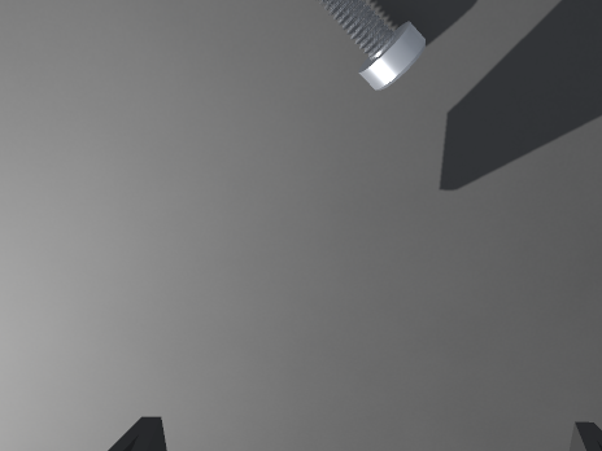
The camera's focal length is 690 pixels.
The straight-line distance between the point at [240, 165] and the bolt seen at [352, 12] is 4.7 cm.
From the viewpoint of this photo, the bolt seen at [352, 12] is 14.5 cm away.
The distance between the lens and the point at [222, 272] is 18.3 cm.
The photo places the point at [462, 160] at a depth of 16.6 cm.
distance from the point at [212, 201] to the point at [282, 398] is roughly 6.2 cm
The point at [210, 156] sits 17.1 cm from the camera.
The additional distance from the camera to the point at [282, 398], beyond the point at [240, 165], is 2.7 cm.
